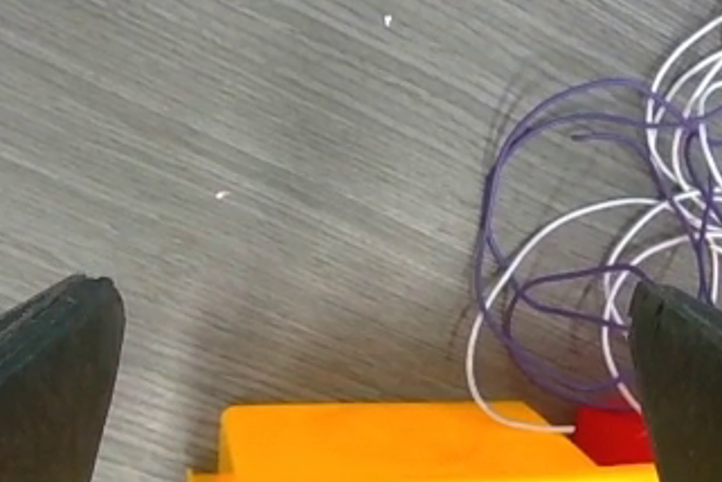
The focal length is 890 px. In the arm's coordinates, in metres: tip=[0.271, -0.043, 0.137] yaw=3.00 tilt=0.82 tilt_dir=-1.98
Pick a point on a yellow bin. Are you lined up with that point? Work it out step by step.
Yellow bin: pixel (448, 444)
Spot straight below the gripper: (263, 220)
Gap right in the picture ~ 0.046 m
Gap up in the picture ~ -0.062 m
Picture right, in the arm's axes = (cos(yaw), sin(yaw)) = (cos(3.00), sin(3.00)) = (-0.990, 0.141)
Picture up, in the arm's axes = (-sin(yaw), cos(yaw)) = (-0.141, -0.990)
Move = gap right * picture right + gap up * picture up = 0.046 * (-0.990, 0.141) + (-0.062) * (-0.141, -0.990) = (-0.037, 0.068) m
Goal = tip + move = (0.271, -0.043) + (-0.037, 0.068) = (0.234, 0.025) m
Distance to move = sqrt((-0.037)**2 + 0.068**2) = 0.077 m
Lined up (within 0.02 m)? 0.077 >= 0.02, so no
